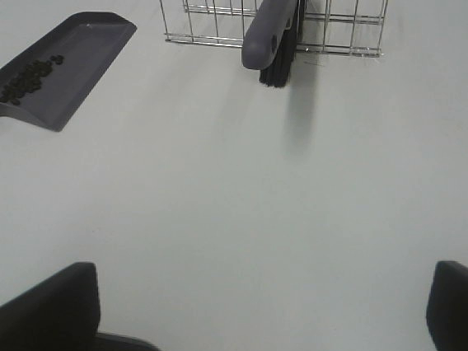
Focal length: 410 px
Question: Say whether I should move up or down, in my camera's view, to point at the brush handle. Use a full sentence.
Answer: As shown by the wrist cam, the gripper reaches the brush handle in aim by moving up.

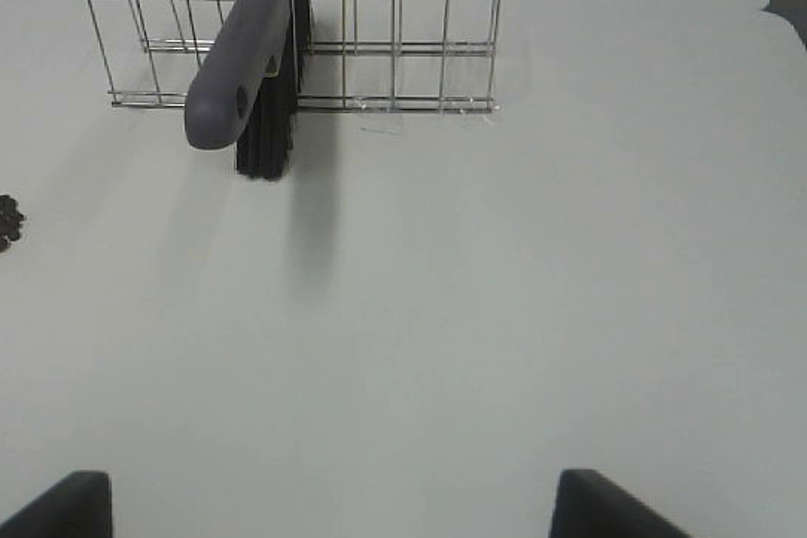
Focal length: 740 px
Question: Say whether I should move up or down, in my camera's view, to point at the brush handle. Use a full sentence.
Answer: As shown by the wrist cam, the gripper reaches the brush handle in aim by moving up.

